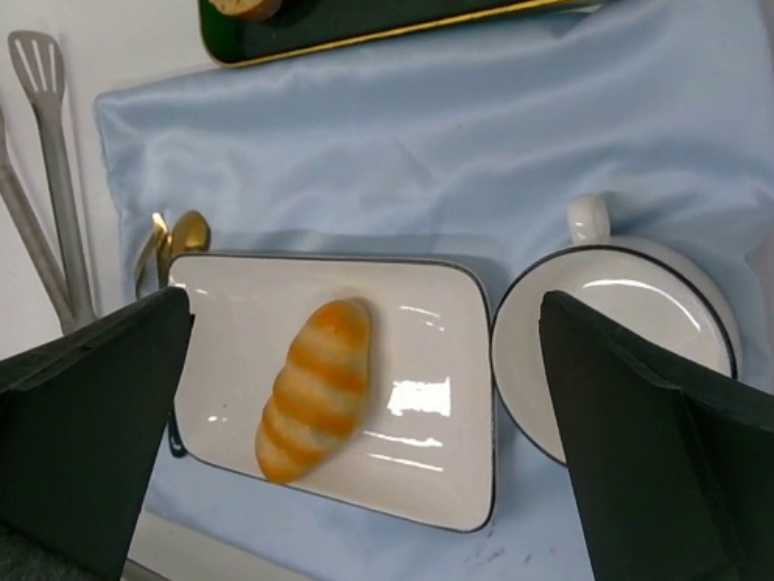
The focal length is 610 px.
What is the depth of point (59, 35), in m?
0.535
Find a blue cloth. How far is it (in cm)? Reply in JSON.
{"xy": [450, 144], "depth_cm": 34.3}
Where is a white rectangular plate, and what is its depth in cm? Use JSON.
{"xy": [419, 458], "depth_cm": 35.8}
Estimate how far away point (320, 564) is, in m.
0.424
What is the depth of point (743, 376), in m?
0.276
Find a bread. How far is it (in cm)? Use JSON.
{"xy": [315, 407], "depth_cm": 36.1}
